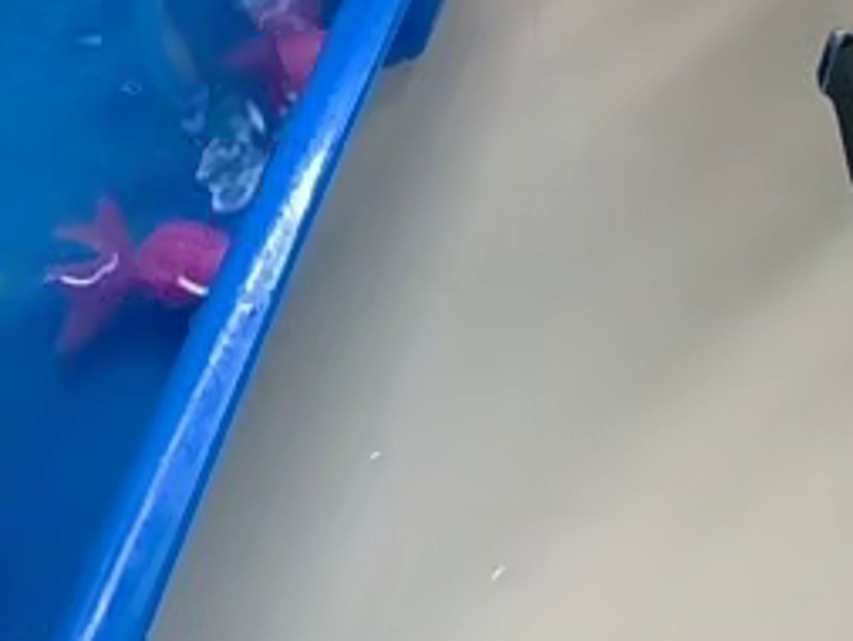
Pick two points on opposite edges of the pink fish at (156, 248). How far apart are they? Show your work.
Real size ≈ 2.9 cm
Opposite edges: (58, 284), (213, 228)
Apparent size = √((213 - 58)² + (284 - 228)²) = 165 px
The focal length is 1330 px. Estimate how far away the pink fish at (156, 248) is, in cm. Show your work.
Depth = focal length × real size / apparent size = 1330 × 2.9 / 165 = 23.4 cm
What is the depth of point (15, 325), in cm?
22.7
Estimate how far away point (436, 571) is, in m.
0.218
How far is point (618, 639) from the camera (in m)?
0.215
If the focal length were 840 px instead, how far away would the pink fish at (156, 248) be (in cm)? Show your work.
Depth = focal length × real size / apparent size = 840 × 2.9 / 165 = 14.8 cm
